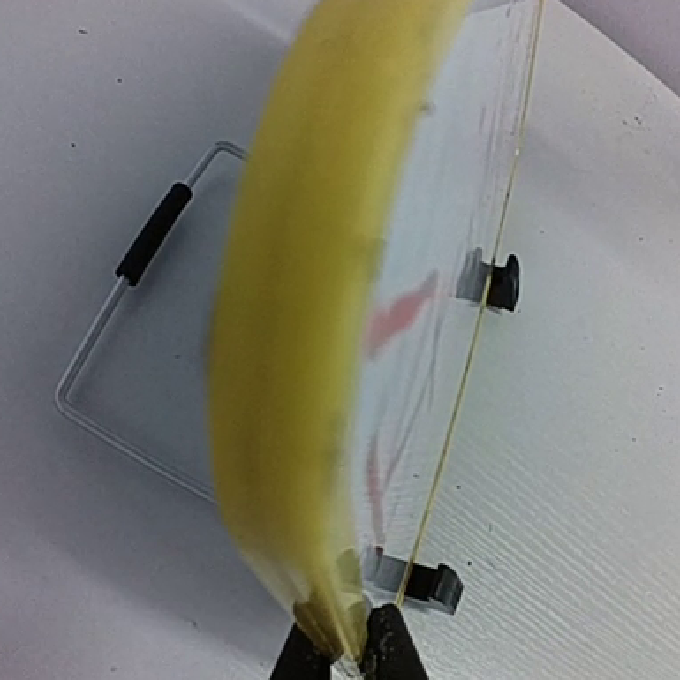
Looking down the gripper's axis, the fingertips are behind the board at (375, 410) by 14.4 centimetres.
The lateral offset of the board from the gripper fingertips is 0.8 centimetres to the right.
